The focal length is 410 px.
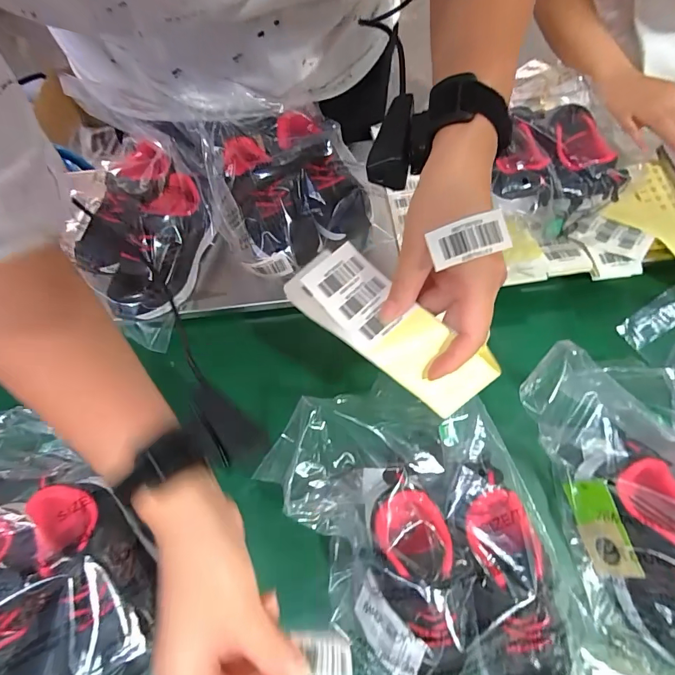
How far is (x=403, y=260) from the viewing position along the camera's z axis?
0.903 ft

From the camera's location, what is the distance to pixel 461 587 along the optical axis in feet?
1.008

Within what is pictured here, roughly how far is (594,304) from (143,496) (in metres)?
0.482

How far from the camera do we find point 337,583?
0.375 metres

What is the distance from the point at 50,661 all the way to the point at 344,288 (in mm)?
364

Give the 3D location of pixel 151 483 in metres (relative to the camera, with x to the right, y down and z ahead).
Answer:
(-0.111, 0.087, 0.244)

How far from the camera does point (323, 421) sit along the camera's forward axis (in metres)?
0.364

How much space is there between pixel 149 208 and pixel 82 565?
0.338 meters

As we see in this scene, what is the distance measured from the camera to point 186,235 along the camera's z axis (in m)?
0.451

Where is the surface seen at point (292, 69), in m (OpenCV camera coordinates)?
(-0.048, -0.287, 0.437)

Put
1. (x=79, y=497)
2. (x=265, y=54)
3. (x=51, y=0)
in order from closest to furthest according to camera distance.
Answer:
(x=51, y=0)
(x=79, y=497)
(x=265, y=54)

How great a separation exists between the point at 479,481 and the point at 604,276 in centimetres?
29.0

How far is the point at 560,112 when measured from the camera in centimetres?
44.5

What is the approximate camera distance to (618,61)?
1.664ft

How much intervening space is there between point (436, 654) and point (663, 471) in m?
0.246

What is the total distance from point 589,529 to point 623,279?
0.284 metres

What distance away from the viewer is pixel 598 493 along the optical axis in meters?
0.368

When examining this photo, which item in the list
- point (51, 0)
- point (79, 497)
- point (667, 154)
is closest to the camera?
point (51, 0)

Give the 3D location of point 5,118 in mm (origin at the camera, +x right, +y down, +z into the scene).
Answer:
(-193, -127, 237)

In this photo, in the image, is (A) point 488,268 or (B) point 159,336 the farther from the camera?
(B) point 159,336

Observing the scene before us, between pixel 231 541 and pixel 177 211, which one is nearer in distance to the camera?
pixel 231 541

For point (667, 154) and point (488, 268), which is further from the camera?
point (667, 154)

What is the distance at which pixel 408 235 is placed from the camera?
10.64 inches
